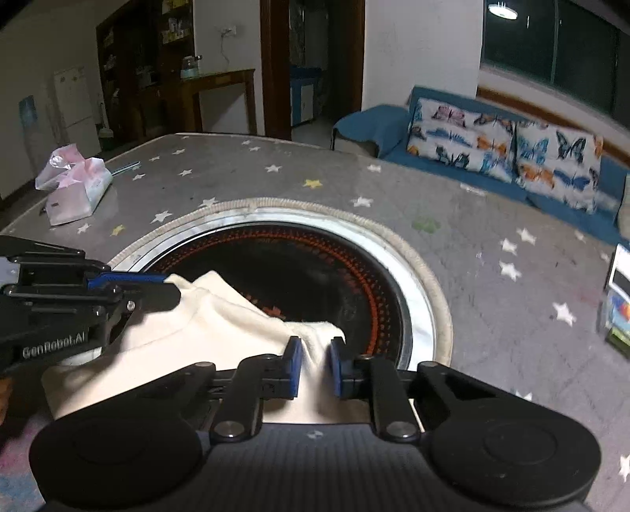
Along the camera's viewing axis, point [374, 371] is 9cm out.
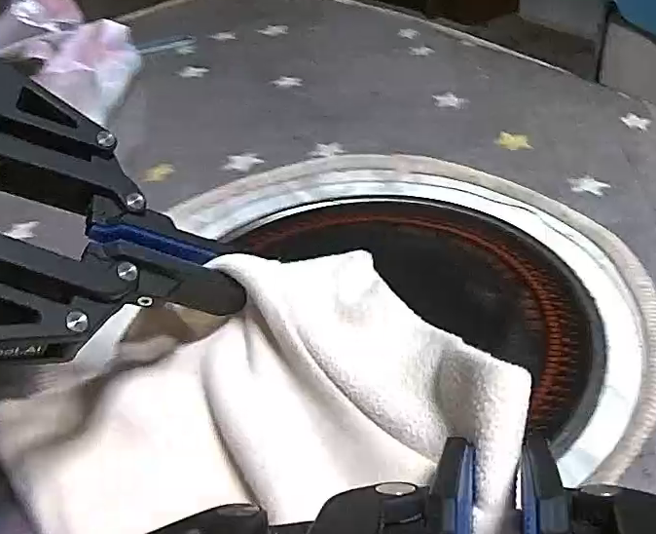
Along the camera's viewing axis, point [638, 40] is 126cm out.
